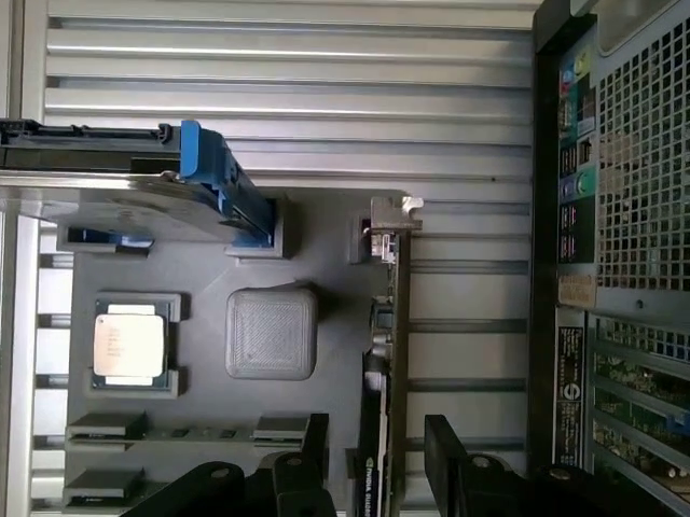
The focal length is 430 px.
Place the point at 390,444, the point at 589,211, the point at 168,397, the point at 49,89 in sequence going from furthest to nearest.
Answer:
the point at 49,89 → the point at 168,397 → the point at 589,211 → the point at 390,444

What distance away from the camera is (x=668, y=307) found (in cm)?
17.5

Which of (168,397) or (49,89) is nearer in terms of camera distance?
(168,397)

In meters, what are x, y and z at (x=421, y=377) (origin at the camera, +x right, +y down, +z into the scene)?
(0.052, 0.076, 0.284)

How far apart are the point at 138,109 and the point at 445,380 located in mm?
277

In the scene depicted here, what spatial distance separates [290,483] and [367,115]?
0.813ft

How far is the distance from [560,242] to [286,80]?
0.208 metres

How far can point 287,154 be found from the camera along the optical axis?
11.26 inches

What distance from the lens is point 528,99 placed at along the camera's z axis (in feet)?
0.951

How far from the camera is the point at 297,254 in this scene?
0.278m

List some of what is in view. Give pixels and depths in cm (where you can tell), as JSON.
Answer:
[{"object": "grey plastic holder tray", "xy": [206, 270], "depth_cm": 27.6}, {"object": "gpu", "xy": [399, 345]}]

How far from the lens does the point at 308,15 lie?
288 mm

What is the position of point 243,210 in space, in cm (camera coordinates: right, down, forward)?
(-4.2, -2.2, 17.8)

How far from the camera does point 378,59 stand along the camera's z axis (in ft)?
0.946

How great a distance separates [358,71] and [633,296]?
0.214 m

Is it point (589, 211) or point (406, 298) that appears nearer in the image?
point (589, 211)

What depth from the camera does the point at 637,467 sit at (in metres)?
0.255

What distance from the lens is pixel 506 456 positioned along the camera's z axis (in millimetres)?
282
